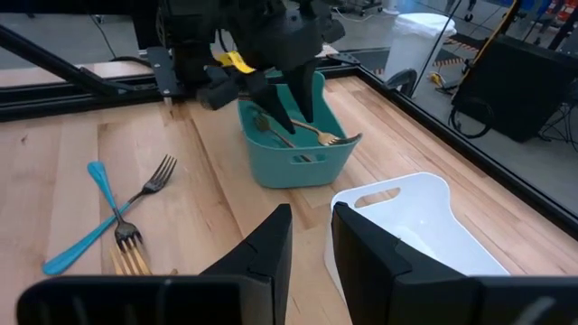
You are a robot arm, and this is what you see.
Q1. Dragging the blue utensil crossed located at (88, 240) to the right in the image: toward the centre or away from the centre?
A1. toward the centre

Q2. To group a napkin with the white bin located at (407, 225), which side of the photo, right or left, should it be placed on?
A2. right

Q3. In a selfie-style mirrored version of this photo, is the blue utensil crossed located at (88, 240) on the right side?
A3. yes

